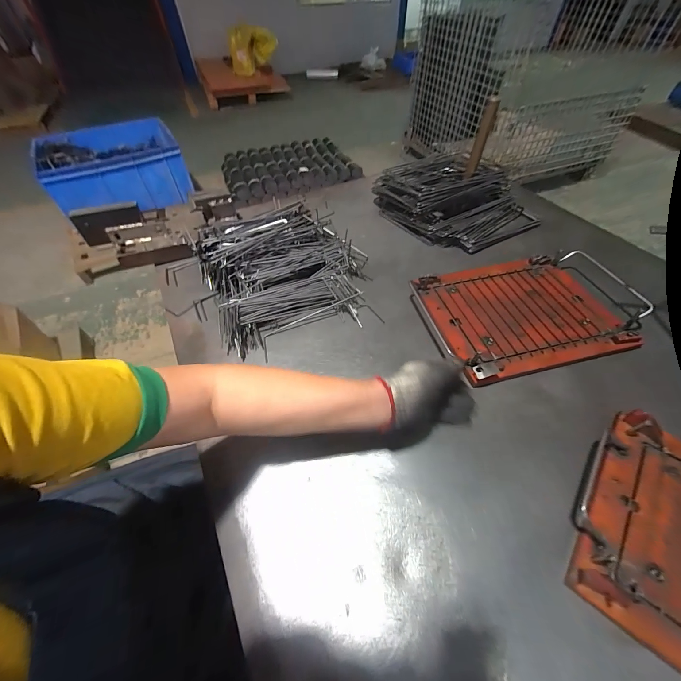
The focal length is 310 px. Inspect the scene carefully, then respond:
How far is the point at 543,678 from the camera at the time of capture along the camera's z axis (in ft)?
0.93

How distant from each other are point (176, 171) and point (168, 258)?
1.47 m

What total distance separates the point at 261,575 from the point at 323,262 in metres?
0.50

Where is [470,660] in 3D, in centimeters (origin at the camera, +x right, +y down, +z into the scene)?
(12.2, 30.1, 29.0)

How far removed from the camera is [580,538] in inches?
13.52

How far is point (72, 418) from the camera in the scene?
20.3 centimetres

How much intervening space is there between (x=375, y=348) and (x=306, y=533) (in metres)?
0.28

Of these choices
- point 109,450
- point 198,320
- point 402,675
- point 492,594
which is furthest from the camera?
point 198,320

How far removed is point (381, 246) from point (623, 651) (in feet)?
2.24

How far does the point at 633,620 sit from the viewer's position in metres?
0.29

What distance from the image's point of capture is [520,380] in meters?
0.48

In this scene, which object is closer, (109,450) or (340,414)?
(109,450)

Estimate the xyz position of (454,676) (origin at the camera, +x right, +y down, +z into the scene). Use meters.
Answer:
(0.106, 0.310, 0.285)

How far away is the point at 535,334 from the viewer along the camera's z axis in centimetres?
52.0

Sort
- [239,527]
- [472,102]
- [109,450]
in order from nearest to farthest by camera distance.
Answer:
[109,450]
[239,527]
[472,102]

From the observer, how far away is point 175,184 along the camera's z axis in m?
1.77

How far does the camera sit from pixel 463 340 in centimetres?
52.0

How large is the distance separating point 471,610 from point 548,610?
3.09 inches

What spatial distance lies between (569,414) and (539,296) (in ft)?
0.76

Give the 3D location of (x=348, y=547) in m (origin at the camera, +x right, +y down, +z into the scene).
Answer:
(0.009, 0.237, 0.352)

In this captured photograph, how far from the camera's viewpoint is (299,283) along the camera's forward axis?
58.2cm

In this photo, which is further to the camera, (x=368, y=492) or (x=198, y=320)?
(x=198, y=320)
